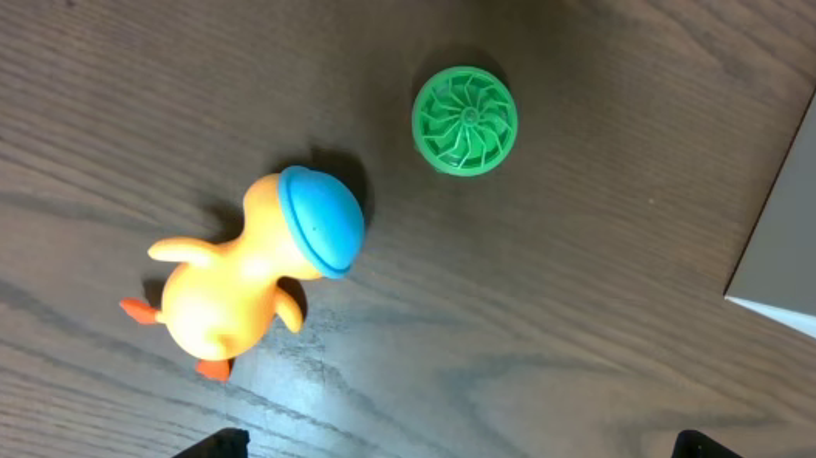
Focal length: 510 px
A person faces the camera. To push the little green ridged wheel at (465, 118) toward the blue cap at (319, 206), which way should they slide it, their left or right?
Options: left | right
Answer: right
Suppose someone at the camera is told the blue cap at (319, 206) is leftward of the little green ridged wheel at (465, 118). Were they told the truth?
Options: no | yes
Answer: yes
